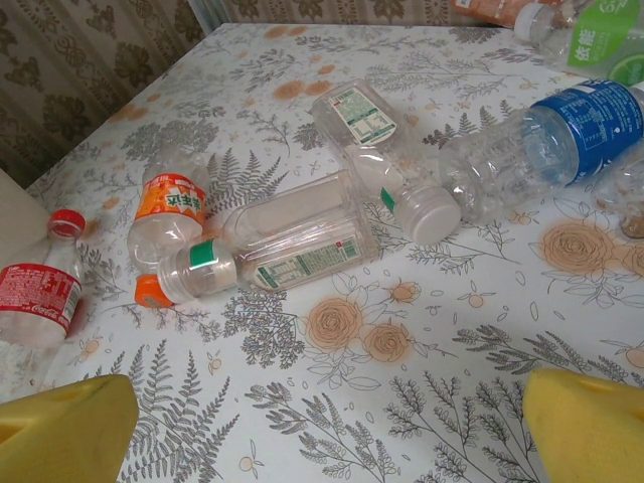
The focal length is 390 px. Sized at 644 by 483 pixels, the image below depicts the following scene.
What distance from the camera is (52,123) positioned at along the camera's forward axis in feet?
1.927

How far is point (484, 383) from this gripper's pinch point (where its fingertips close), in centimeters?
17.0

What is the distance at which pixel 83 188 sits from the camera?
1.606ft

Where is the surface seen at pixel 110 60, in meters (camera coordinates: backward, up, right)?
(-0.623, 0.289, -0.345)

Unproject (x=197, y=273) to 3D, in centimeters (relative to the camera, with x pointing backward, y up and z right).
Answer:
(-28.8, -2.3, -9.3)

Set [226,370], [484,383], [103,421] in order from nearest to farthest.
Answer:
[103,421]
[484,383]
[226,370]

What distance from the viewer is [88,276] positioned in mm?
386

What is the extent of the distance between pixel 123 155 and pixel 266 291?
1.082ft

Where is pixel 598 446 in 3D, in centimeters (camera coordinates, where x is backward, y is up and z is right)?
(-7.0, -3.7, 4.9)

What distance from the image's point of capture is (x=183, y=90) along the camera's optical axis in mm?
575

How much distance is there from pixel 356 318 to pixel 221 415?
0.111m

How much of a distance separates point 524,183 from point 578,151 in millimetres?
40

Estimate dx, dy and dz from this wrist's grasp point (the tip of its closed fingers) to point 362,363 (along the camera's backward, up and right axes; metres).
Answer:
(-0.163, -0.044, 0.023)

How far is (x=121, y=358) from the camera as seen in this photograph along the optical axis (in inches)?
12.33

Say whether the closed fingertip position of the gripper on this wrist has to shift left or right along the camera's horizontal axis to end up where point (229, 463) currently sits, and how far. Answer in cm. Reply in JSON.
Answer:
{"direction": "left", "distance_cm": 6.0}

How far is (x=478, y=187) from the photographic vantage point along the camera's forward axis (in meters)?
0.255

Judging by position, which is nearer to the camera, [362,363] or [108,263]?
[362,363]

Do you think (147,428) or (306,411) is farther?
(147,428)

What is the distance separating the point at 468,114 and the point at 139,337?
35.4 centimetres

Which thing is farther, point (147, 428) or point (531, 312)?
point (147, 428)

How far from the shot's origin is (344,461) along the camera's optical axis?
0.224 m

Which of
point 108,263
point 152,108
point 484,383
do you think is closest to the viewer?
point 484,383

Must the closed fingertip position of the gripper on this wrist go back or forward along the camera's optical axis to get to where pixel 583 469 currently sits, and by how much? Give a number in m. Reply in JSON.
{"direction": "back", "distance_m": 0.019}

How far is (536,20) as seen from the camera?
366mm

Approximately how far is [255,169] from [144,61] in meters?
0.418

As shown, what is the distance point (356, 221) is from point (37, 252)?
1.164ft

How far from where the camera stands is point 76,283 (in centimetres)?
34.8
